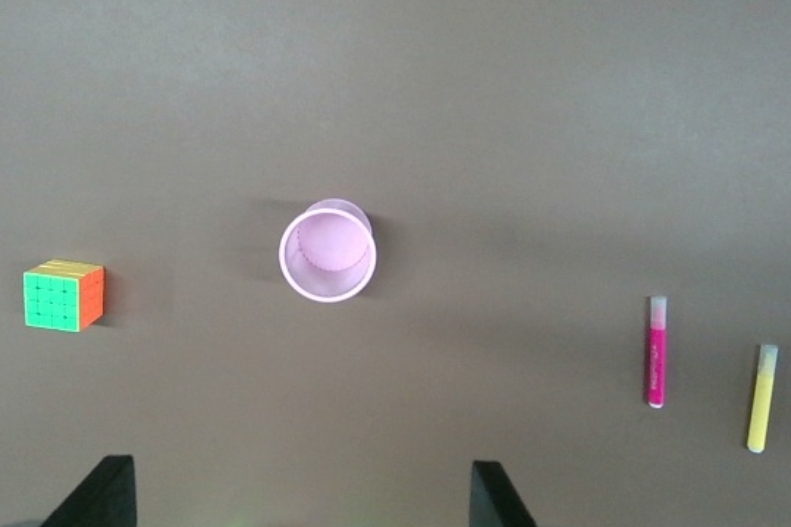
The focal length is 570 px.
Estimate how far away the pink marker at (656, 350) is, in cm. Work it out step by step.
Actual size ~ 12.9 cm
Edge pixels: (656, 297), (656, 407)
Apparent size = 407 - 297 = 110 px
Depth = focal length * actual size / apparent size = 570 * 12.9 / 110 = 66.8 cm
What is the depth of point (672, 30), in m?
0.552
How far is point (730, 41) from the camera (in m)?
0.552
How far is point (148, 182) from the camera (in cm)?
61.9
